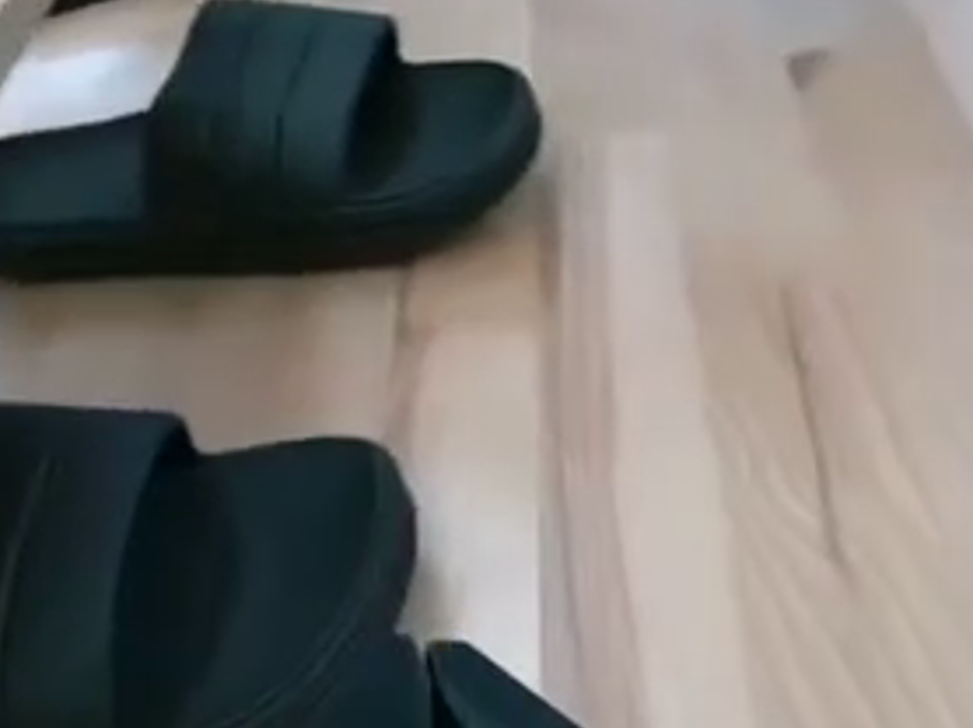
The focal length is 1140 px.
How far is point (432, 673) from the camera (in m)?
0.10
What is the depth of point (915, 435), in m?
0.29
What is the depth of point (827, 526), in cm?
28.1
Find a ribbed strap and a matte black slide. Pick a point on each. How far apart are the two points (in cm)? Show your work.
Ribbed strap: at (285, 64), depth: about 42.1 cm
Matte black slide: at (316, 155), depth: about 39.7 cm
Offset across the image: about 4.2 cm
Depth offset = 42.1 - 39.7 = 2.4 cm
Distance = sqrt(offset across the image^2 + depth offset^2) = sqrt(4.2^2 + 2.4^2) = 4.8 cm
